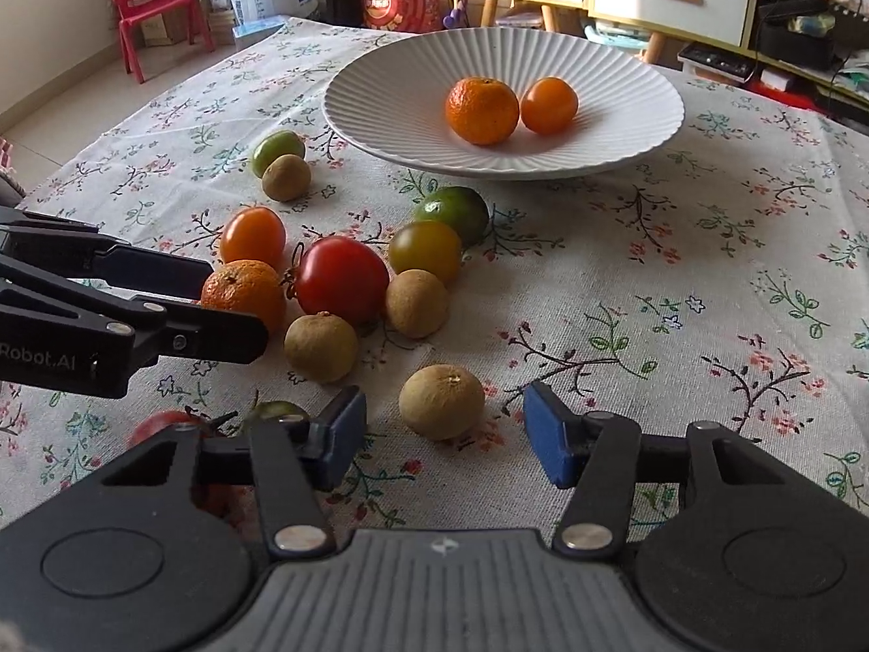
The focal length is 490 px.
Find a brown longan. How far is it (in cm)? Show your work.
Position in the image: (442, 401)
Edge pixels: (398, 403), (485, 403)
Size in pixels = 485 − 398 = 87 px
Actual size ≈ 2.7 cm
Depth = focal length × actual size / size in pixels = 490 × 2.7 / 87 = 15.2 cm
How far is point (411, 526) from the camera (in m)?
0.136
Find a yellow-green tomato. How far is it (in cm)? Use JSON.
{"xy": [425, 250], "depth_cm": 19.5}
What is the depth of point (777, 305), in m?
0.182
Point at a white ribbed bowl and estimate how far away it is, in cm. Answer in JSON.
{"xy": [629, 100], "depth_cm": 26.7}
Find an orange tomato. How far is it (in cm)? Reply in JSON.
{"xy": [253, 237], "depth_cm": 20.8}
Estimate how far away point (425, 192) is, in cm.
25.6
